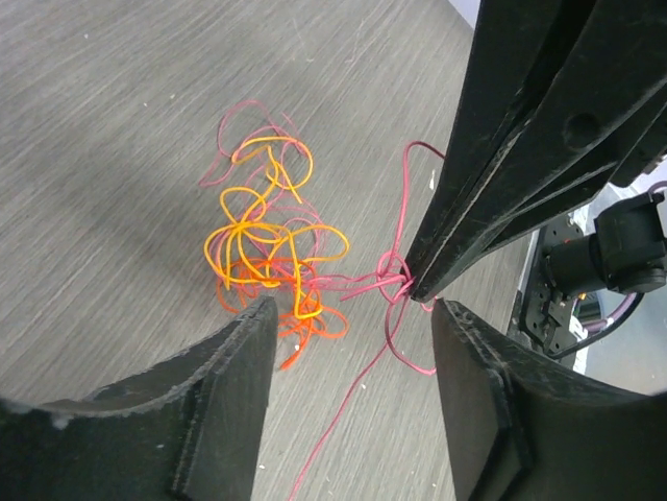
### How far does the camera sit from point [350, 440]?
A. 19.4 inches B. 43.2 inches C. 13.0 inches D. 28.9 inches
C. 13.0 inches

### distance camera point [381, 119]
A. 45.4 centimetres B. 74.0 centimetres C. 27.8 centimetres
A. 45.4 centimetres

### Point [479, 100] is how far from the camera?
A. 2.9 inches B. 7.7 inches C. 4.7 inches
C. 4.7 inches

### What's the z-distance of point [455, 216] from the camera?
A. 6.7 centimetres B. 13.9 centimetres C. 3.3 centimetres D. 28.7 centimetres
B. 13.9 centimetres

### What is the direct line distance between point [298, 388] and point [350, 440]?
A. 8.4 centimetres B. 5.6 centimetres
B. 5.6 centimetres

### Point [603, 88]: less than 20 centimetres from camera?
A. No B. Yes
B. Yes

